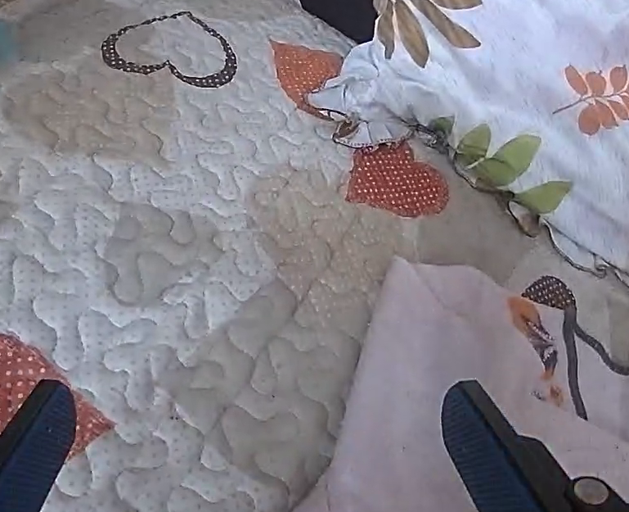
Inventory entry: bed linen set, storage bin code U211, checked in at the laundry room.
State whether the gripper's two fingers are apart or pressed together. The gripper's two fingers are apart.
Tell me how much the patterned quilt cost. The photo can't show what the quilt cost, so I can't tell.
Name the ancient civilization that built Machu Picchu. Machu Picchu was built by the Inca civilization.
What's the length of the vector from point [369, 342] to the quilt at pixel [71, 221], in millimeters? ~173 mm.
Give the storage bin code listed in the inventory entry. U211
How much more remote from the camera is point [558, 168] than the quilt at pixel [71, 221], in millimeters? ~143 mm.
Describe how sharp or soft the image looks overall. The image looks somewhat soft and grainy, though the main patterns are still easy to make out.
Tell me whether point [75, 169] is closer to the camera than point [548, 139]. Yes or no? Yes.
